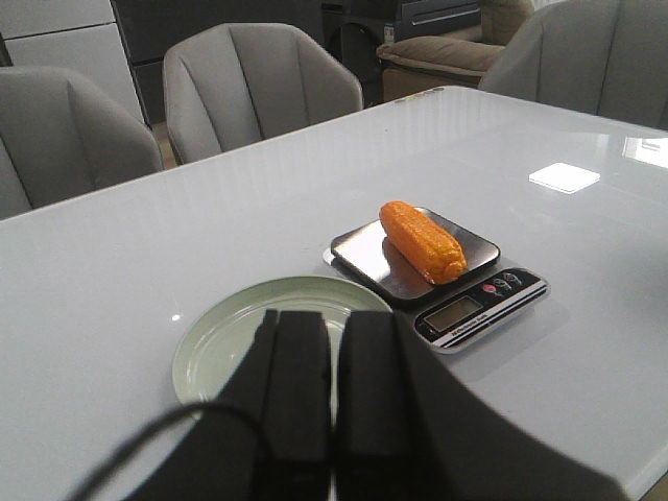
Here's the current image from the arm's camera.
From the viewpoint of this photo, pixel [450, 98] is 109.2 centimetres away.
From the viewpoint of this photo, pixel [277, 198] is 75.9 centimetres away.
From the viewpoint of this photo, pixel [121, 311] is 55.6 centimetres away.
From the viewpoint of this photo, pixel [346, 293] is 51.1 centimetres away.
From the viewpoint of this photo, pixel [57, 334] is 53.3 centimetres away.
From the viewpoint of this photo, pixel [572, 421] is 38.7 centimetres away.
